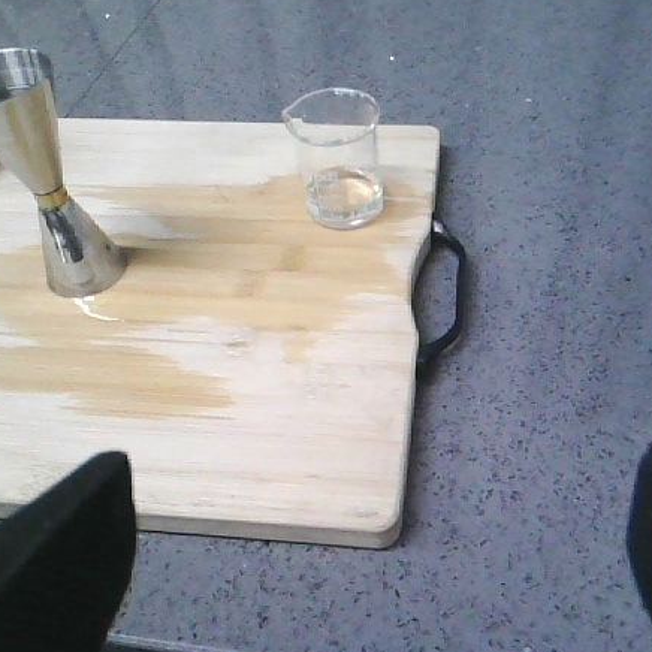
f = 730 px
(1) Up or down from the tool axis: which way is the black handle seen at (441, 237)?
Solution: Go down.
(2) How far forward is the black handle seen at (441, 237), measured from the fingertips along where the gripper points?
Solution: Around 0.293 meters forward.
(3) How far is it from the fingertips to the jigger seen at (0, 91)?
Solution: The fingertips are 0.287 meters from the jigger.
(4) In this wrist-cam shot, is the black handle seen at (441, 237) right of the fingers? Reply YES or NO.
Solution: YES
